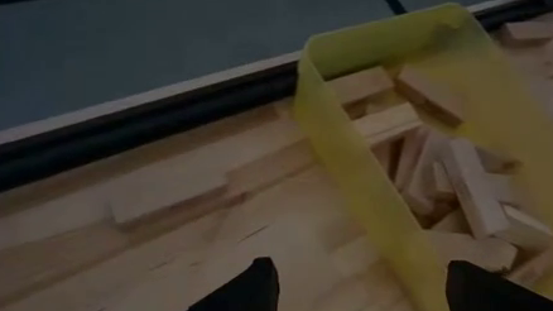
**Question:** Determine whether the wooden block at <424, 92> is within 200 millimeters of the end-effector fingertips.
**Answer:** no

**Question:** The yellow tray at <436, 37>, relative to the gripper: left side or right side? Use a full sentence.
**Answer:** To line up with the yellow tray, the gripper must shift right.

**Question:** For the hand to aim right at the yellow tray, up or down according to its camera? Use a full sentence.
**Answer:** To point straight at the yellow tray, the robot's hand shifts in its camera picture up.

